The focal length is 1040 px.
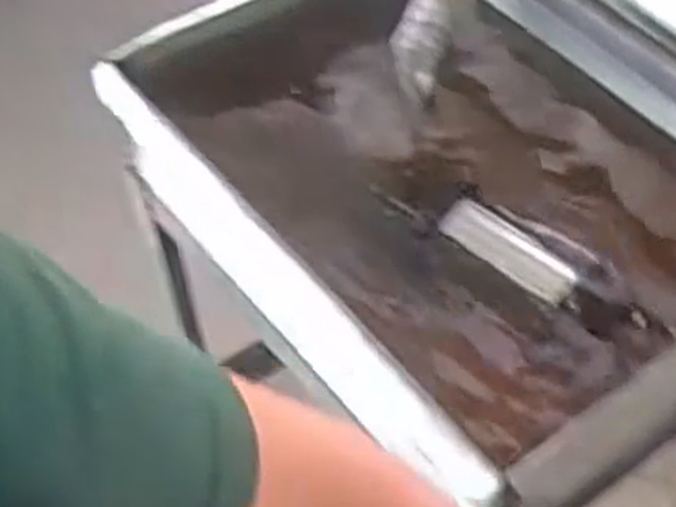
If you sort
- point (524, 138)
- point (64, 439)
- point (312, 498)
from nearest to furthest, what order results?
point (64, 439) → point (312, 498) → point (524, 138)

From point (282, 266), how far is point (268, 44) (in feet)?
1.325

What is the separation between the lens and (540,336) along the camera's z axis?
43.00 inches

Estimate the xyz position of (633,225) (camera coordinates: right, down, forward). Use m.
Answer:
(0.344, -0.033, 1.189)

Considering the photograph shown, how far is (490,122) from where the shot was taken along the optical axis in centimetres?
124.3

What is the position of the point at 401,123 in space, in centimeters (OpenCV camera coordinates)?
(7.6, -15.4, 123.8)

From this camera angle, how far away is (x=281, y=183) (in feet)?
4.019

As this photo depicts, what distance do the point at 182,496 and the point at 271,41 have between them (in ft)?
3.500

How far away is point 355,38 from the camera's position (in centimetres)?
130.2

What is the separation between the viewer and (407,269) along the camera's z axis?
1.143m

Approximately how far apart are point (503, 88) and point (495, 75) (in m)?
0.019

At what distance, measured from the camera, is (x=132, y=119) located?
1.182 metres

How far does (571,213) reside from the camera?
1226mm

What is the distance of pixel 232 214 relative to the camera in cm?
109.7

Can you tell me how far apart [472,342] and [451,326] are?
0.097 feet

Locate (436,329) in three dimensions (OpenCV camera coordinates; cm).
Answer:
(10.6, 8.1, 110.5)

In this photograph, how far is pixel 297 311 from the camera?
3.456 feet

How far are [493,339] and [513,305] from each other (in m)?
0.053

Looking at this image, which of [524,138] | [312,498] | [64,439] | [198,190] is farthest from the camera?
[524,138]

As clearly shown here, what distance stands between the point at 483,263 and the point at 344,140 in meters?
0.252

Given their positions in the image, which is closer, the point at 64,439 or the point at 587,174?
the point at 64,439

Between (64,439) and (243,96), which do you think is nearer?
(64,439)

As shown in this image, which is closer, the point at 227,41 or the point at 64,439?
the point at 64,439
